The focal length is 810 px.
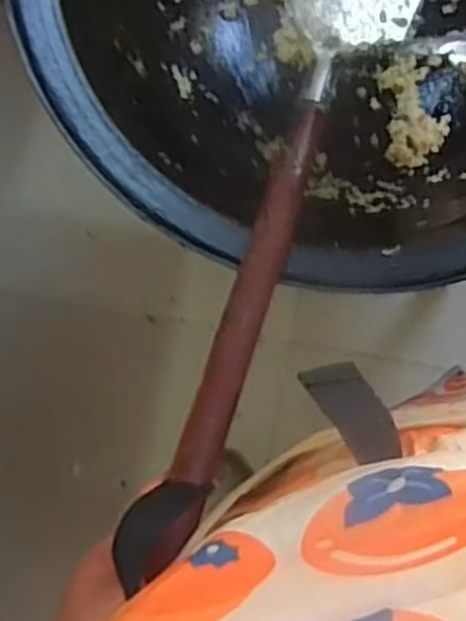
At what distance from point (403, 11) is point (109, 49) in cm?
27.4

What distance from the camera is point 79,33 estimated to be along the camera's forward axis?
721 millimetres

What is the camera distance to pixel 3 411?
146.4 centimetres

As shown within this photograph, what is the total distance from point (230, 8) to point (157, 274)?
2.038 feet

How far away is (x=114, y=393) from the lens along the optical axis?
1.441 metres

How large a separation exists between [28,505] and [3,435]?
0.126 meters

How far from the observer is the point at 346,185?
0.807 m

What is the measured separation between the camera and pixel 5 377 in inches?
57.52

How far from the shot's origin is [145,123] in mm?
742

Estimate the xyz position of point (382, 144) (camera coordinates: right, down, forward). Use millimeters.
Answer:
(159, -176, 832)

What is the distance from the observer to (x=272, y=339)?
1.336 metres

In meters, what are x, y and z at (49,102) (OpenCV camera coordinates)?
(-0.146, -0.171, 0.684)

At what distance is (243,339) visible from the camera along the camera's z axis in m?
0.605

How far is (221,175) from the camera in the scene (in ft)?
2.518

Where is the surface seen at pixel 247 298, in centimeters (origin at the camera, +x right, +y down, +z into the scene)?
(1.3, -1.0, 61.5)
